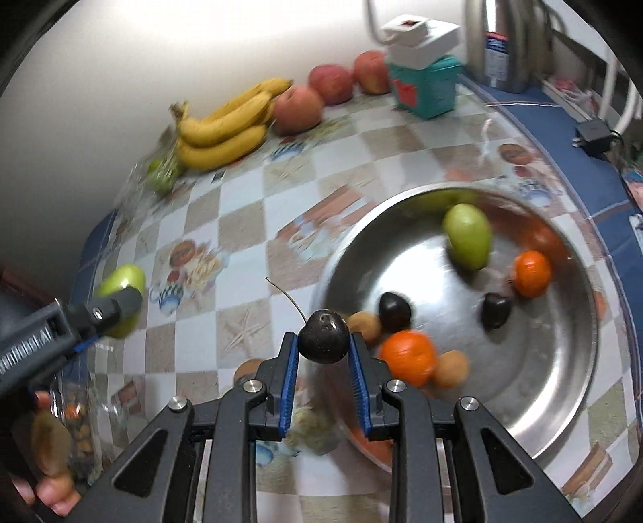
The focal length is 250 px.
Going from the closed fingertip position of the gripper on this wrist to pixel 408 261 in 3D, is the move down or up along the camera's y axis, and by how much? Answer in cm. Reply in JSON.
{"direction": "up", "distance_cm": 4.9}

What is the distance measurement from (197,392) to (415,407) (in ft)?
0.745

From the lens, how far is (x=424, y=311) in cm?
17.9

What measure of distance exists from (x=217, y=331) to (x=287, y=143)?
263 mm

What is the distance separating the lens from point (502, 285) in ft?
0.538

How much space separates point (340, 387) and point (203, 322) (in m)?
0.165

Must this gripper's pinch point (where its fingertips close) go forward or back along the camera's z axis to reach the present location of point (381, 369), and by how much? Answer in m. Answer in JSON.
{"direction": "back", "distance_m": 0.035}

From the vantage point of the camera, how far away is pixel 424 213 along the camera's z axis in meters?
0.192

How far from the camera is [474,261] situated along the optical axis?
0.519 ft

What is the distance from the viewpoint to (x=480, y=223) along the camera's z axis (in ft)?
0.509

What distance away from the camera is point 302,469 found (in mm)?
156

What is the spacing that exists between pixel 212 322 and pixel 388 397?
0.696ft

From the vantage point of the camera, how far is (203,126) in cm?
30.0

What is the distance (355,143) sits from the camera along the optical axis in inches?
10.67

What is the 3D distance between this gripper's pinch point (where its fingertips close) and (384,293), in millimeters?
72

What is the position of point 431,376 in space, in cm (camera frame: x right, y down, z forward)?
(7.6, 6.8, 14.6)

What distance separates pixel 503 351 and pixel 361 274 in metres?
0.133

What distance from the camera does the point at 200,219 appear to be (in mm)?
306

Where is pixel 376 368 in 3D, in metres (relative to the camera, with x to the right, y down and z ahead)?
(0.023, 0.038, 0.094)

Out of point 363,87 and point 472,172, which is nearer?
point 472,172

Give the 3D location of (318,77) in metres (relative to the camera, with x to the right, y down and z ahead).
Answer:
(-0.003, -0.307, 0.289)

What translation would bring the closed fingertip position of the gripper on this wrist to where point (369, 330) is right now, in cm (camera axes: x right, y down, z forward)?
(3.3, 0.1, 3.8)

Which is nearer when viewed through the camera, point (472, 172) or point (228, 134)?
point (472, 172)

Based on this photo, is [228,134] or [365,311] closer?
[365,311]

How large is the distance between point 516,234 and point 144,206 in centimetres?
59.8

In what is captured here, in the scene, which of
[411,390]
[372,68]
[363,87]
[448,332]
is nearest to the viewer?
[411,390]

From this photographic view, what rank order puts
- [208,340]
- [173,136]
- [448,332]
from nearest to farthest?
1. [448,332]
2. [208,340]
3. [173,136]
